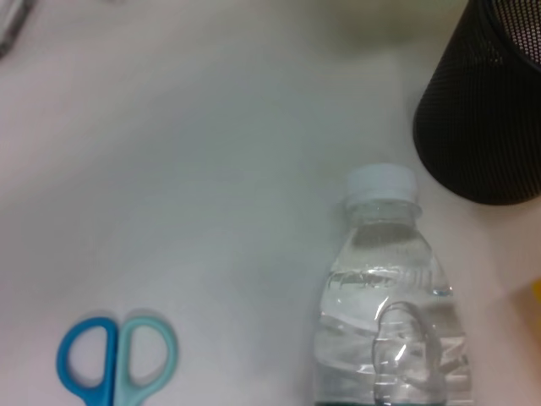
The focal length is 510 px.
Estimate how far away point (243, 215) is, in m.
0.258
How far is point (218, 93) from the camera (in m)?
0.284
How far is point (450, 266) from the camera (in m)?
0.248
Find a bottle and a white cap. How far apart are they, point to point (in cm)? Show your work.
Bottle: at (387, 317), depth ≈ 20.6 cm
White cap: at (380, 181), depth ≈ 23.6 cm
Offset across the image ≈ 5.6 cm
Depth offset = 23.6 - 20.6 = 3.0 cm
Distance = √(offset across the image² + depth offset²) = √(5.6² + 3.0²) = 6.4 cm
